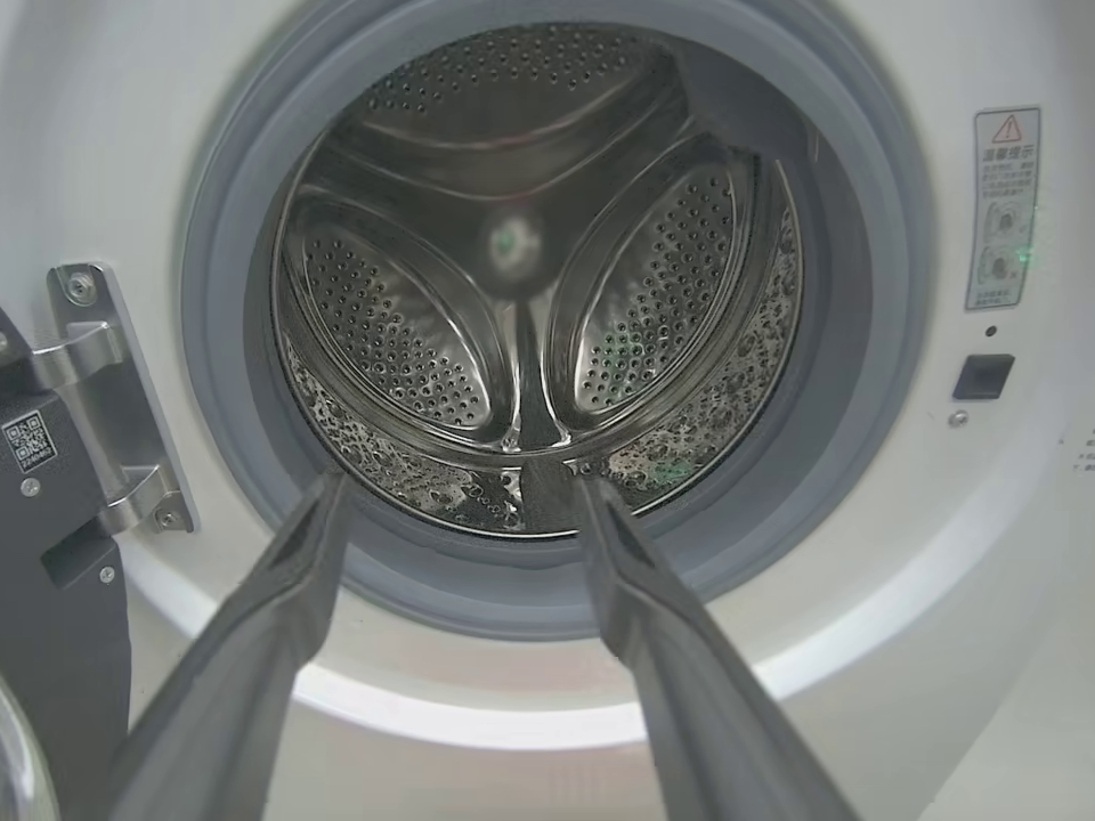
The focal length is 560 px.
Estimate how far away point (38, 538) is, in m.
0.220
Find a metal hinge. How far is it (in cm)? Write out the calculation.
Location: (106, 400)
Edges: (57, 267), (141, 523)
Size in the image = √((141 - 57)² + (523 - 267)²) = 269 px
True size ≈ 12.2 cm
Distance from the camera = focal length × true size / size in the image = 560 × 12.2 / 269 = 25.4 cm
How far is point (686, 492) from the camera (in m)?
0.323
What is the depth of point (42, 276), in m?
0.235
